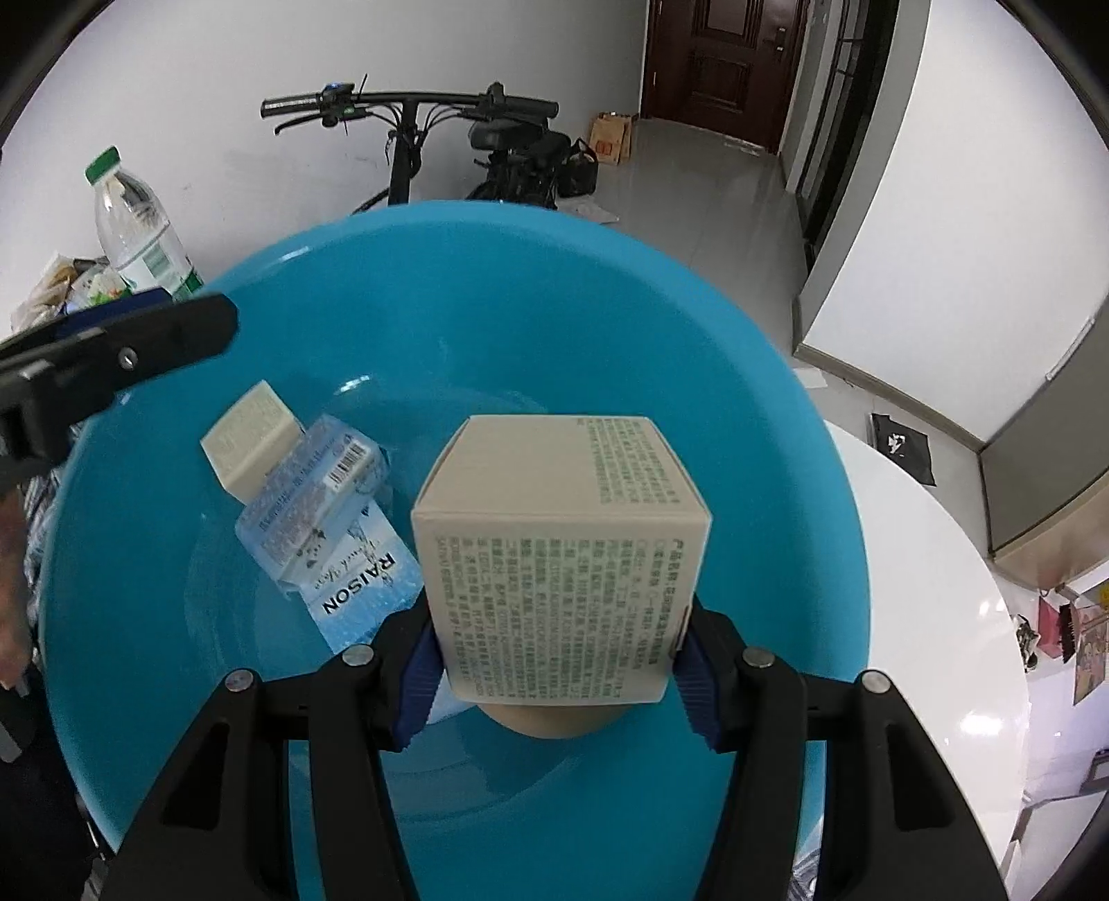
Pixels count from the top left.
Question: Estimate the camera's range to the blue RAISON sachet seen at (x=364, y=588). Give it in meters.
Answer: 0.165

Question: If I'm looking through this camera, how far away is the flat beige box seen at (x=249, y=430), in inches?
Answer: 6.8

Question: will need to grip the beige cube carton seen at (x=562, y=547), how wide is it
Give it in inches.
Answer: 2.2

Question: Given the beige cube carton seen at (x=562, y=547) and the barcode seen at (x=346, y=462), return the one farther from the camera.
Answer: barcode

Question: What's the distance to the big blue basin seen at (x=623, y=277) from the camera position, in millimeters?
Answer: 163

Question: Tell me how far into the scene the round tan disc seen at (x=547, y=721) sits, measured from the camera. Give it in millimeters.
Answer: 124

